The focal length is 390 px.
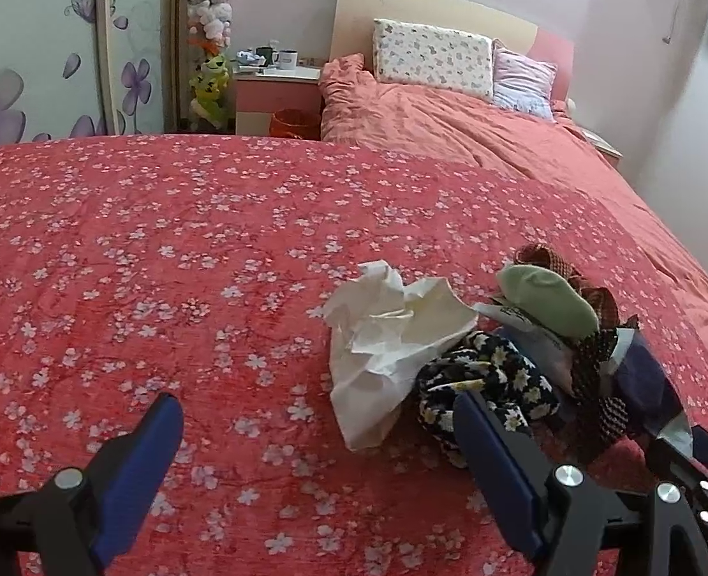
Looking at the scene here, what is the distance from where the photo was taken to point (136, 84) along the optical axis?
4.483 ft

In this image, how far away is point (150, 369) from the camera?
7.13 inches

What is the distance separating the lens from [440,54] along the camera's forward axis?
1.702 meters

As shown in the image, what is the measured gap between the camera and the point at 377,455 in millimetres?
173

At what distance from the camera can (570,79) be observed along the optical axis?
1.920 meters

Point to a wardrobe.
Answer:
(4, 41)

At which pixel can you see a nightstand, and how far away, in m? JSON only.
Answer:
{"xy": [278, 92], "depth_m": 1.687}

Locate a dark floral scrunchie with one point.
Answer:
(487,387)

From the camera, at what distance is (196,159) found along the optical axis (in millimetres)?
354

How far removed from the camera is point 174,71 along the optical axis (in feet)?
5.719

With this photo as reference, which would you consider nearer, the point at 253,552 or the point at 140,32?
the point at 253,552

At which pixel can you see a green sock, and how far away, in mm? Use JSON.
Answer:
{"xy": [546, 296], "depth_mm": 197}

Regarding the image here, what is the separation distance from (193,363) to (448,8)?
7.258ft

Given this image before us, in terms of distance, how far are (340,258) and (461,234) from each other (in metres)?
0.119

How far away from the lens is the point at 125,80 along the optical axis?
1.258 metres

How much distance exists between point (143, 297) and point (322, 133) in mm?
1205

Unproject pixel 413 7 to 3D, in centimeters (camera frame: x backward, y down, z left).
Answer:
(-165.4, -146.2, -34.5)

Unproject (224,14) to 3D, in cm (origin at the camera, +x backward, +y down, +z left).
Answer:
(-154.0, -138.2, 61.0)

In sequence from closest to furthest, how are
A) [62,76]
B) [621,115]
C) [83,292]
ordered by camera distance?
[83,292]
[62,76]
[621,115]

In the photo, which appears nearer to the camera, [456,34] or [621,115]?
[456,34]

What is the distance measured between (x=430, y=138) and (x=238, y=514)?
1.270 meters
